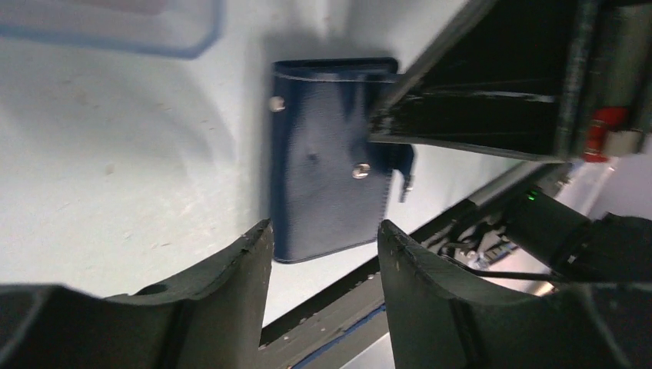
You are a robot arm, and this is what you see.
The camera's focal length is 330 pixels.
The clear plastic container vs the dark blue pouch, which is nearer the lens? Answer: the clear plastic container
